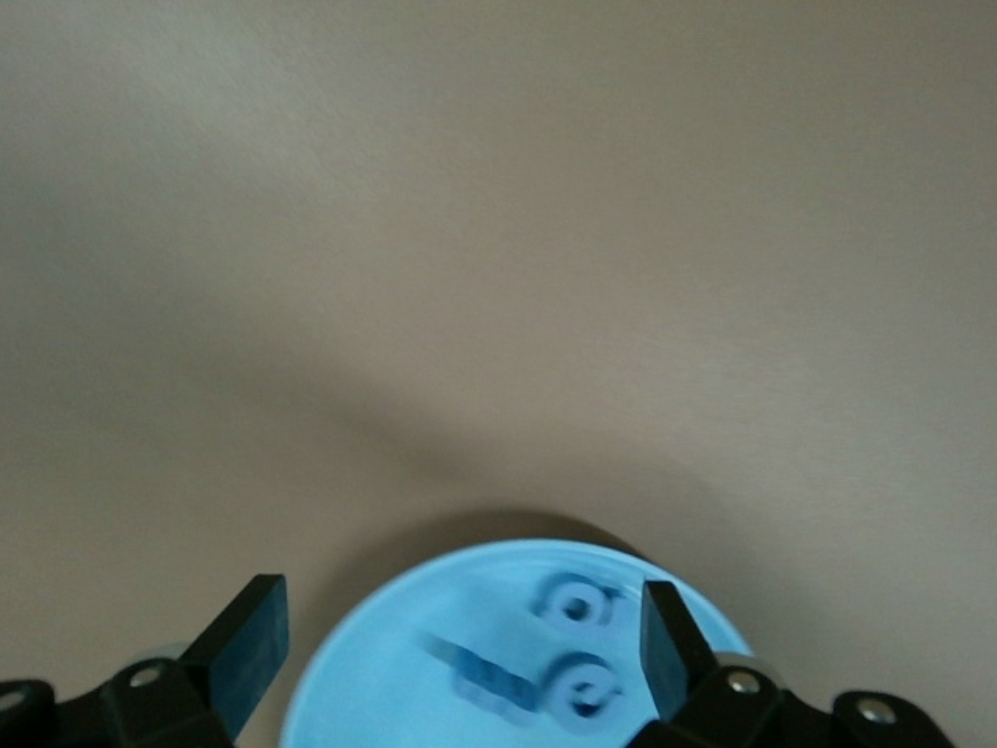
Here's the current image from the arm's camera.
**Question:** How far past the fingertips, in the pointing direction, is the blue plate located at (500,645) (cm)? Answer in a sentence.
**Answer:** That'd be 8 cm.

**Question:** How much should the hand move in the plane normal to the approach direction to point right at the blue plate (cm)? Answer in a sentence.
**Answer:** Jog 1 cm right and 6 cm down.

